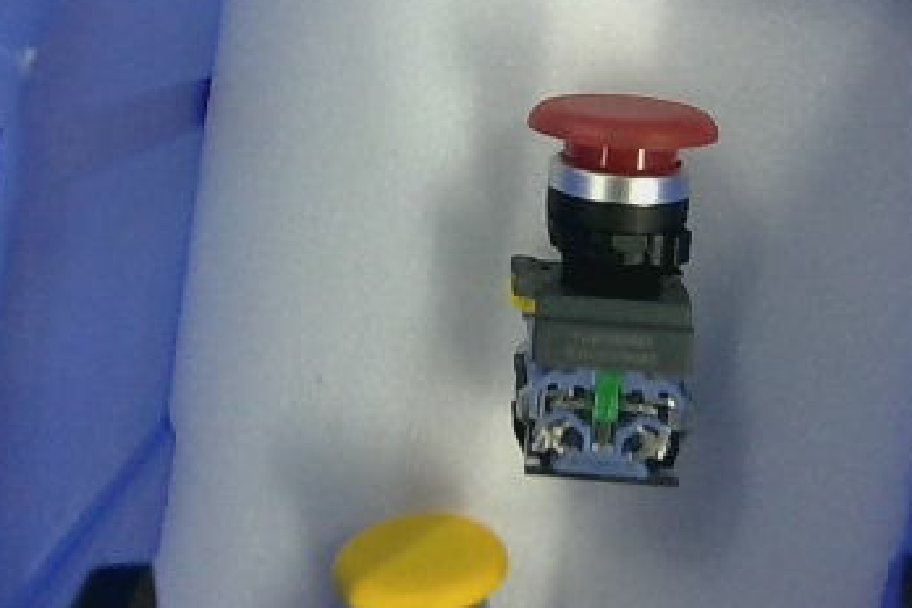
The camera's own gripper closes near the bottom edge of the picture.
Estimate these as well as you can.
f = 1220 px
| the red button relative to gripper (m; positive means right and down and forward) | 0.024, -0.051, 0.086 |
